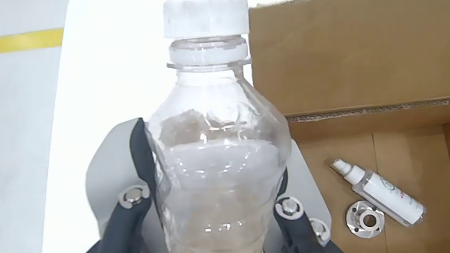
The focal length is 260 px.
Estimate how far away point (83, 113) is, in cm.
48.6
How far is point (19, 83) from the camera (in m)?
1.25
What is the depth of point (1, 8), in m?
1.34
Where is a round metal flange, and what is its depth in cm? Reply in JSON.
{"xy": [364, 221], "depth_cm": 37.9}
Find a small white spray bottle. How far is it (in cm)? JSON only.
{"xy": [381, 191], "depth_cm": 35.7}
